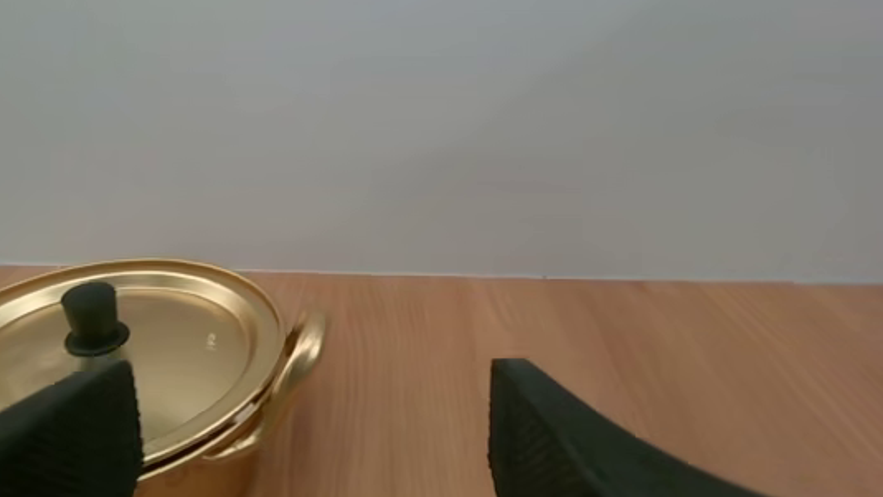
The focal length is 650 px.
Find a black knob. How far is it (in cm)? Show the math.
Position in the image: (91, 304)
Edges: (92, 282), (97, 353)
Span in pixels = sqrt((97 - 92)^2 + (353 - 282)^2) = 71 px
Actual span ≈ 3.2 cm
Depth = focal length * actual span / span in pixels = 650 * 3.2 / 71 = 29.3 cm
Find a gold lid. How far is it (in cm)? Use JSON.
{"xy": [203, 345], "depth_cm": 29.7}
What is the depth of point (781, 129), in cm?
46.1
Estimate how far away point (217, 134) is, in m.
0.466
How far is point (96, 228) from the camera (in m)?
0.500
